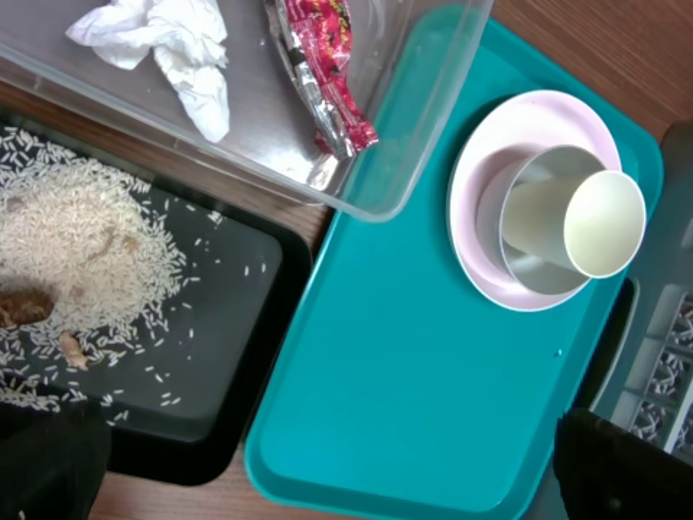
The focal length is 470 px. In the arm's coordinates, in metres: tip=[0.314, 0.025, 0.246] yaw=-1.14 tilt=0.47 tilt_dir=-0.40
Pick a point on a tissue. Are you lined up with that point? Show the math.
Tissue: at (176, 28)
Where the gripper would land: (205, 259)
Error right in the picture ≈ -0.017 m
Error up in the picture ≈ 0.133 m
Picture right, in the arm's axes = (cos(yaw), sin(yaw)) = (cos(-1.14), sin(-1.14)) = (0.418, -0.909)
Picture up, in the arm's axes = (-sin(yaw), cos(yaw)) = (0.909, 0.418)
Move = error right × picture right + error up × picture up = -0.017 × (0.418, -0.909) + 0.133 × (0.909, 0.418) = (0.114, 0.071) m
Goal = tip + move = (0.314, 0.025) + (0.114, 0.071) = (0.428, 0.096) m
Distance to move = √(0.114² + 0.071²) = 0.134 m
Lined up (within 0.02 m)? 0.134 ≥ 0.02, so no
